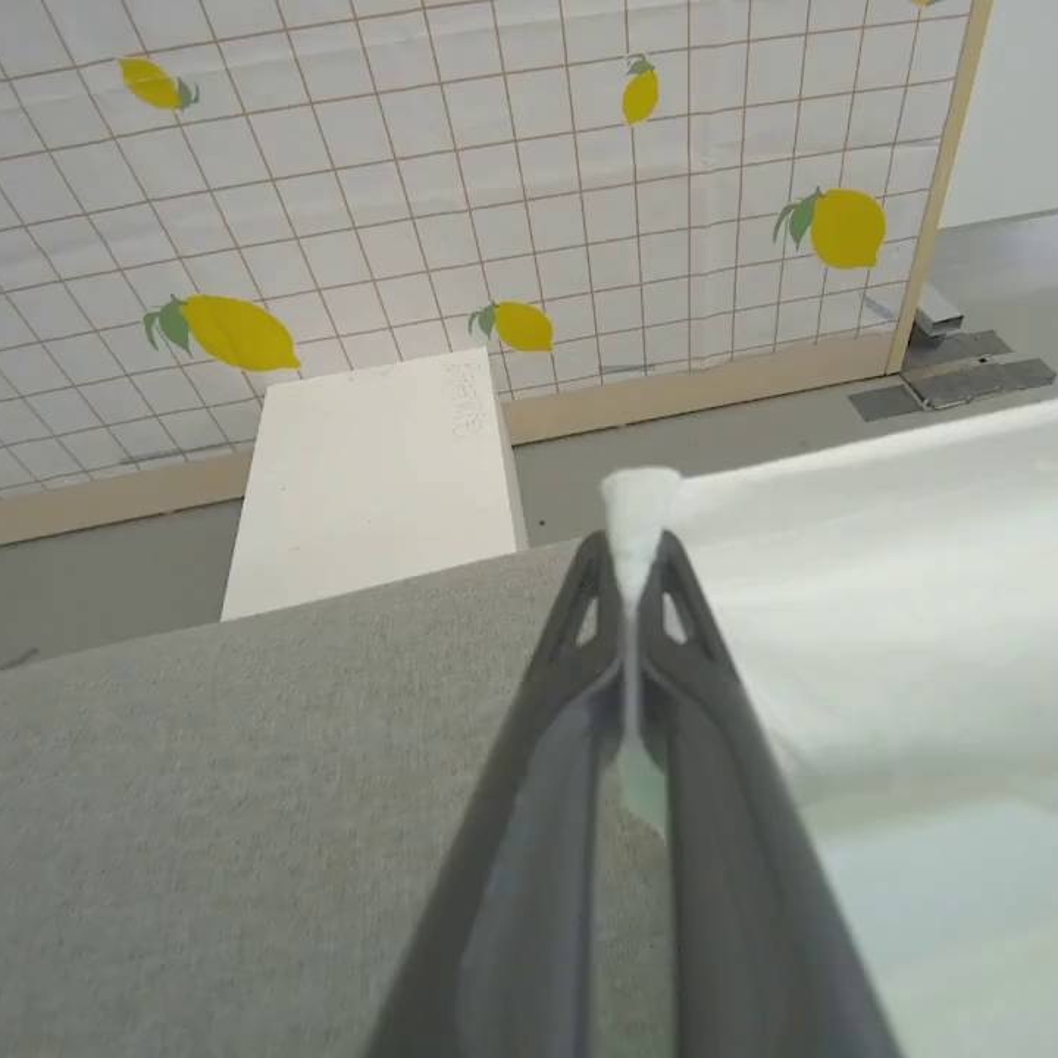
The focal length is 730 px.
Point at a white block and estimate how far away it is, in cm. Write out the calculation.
Position in the image: (378, 487)
Edges: (244, 504), (509, 443)
Size in pixels = √((509 − 244)² + (504 − 443)²) = 272 px
Actual size ≈ 23.3 cm
Depth = focal length × actual size / size in pixels = 730 × 23.3 / 272 = 62.5 cm
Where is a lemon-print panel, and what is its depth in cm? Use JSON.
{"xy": [253, 221], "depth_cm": 60.5}
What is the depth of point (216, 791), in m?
0.217
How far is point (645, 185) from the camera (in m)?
0.650
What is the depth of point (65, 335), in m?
0.643
